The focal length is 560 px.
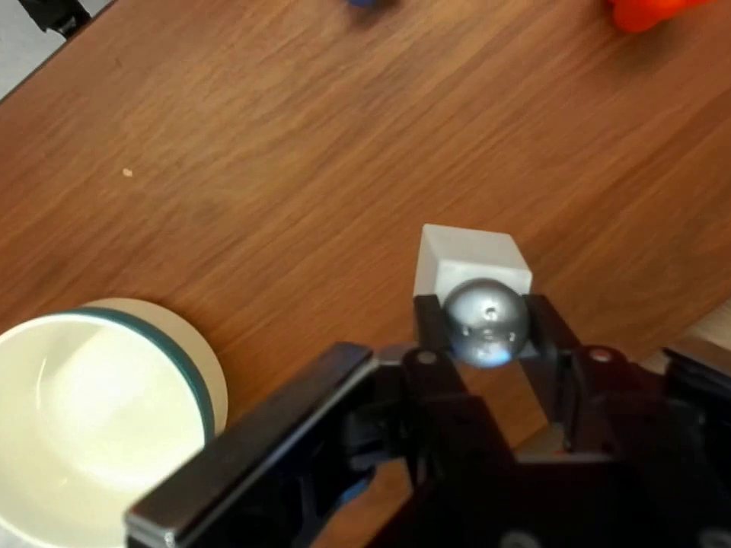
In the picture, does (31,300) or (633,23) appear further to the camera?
(31,300)

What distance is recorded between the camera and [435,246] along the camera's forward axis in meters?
0.187

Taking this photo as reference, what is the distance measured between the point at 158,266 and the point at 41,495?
14.0cm

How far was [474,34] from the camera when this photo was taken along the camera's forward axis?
30.9cm

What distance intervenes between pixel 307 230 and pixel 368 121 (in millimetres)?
72

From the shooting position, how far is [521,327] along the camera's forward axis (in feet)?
0.504

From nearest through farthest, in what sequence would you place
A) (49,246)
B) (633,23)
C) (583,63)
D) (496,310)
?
(496,310) < (633,23) < (583,63) < (49,246)

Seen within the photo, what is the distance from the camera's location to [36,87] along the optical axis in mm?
324

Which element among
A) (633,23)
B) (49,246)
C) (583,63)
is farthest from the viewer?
(49,246)

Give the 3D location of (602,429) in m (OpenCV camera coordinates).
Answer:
(0.042, 0.028, 0.097)

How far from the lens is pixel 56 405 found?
13.78 inches

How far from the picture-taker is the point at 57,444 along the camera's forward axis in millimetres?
347

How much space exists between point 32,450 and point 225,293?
141 millimetres

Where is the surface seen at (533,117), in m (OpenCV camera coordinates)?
(0.096, -0.089, 0.315)

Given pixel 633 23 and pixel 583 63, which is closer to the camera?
pixel 633 23

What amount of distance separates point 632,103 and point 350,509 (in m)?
0.290

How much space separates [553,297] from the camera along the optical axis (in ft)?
1.086

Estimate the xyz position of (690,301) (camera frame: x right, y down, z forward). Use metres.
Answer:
(0.195, 0.017, 0.328)

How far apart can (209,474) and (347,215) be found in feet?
0.808

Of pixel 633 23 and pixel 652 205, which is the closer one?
pixel 633 23

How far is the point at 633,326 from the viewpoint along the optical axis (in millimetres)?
332

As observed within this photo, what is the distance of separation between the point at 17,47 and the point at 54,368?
0.967 m

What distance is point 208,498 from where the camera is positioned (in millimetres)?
85
